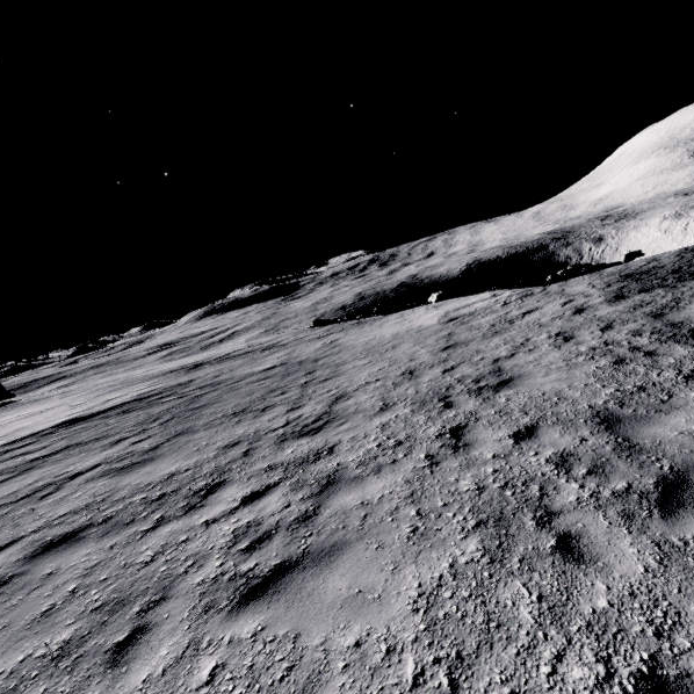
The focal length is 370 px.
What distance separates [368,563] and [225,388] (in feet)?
37.8

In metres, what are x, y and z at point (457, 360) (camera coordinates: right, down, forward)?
(3.05, 0.39, 10.13)

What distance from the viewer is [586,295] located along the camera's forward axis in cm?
1326

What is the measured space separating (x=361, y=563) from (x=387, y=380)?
6481 millimetres

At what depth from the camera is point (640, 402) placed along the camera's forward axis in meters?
5.57

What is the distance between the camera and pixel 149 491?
664 cm

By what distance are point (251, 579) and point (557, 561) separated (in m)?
2.96

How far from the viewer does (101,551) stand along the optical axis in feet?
16.6

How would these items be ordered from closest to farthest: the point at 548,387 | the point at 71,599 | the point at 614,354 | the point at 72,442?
1. the point at 71,599
2. the point at 548,387
3. the point at 614,354
4. the point at 72,442

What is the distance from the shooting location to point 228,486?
6139 mm

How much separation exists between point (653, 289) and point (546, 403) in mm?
8518

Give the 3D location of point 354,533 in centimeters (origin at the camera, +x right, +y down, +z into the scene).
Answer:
(9, 212, 418)

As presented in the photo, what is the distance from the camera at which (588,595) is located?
2774 millimetres

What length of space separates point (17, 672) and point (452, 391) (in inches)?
287

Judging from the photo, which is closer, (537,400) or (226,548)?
(226,548)

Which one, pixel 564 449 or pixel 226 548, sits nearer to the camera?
pixel 226 548

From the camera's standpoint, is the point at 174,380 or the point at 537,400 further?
the point at 174,380

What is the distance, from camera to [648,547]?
3074 mm

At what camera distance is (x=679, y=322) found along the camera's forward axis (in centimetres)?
831

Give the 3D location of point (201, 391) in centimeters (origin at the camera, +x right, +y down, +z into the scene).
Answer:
(-567, 178, 1462)

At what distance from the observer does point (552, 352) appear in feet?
29.0

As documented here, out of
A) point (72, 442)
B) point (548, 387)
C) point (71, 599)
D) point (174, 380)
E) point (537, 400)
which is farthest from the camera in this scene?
point (174, 380)

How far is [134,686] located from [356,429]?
4785 millimetres
